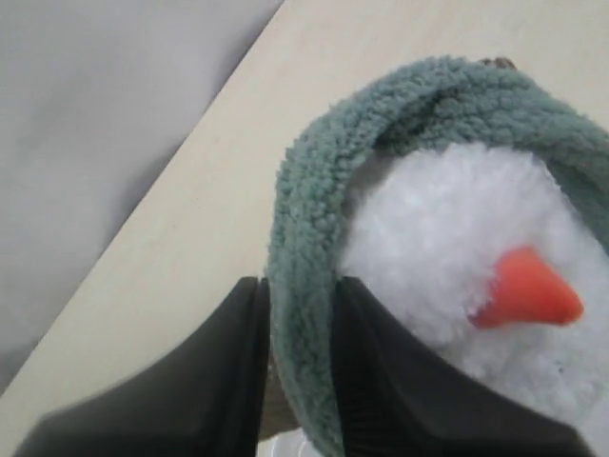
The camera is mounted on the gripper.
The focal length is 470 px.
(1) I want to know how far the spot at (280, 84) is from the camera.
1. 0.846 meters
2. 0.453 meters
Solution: 2. 0.453 meters
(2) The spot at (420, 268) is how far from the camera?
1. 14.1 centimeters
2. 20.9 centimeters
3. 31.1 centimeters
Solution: 1. 14.1 centimeters
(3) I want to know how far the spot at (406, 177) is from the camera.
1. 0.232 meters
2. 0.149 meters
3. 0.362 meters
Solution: 2. 0.149 meters
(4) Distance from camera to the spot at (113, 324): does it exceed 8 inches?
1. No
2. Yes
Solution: 2. Yes
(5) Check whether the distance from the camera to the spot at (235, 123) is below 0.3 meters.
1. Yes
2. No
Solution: 2. No
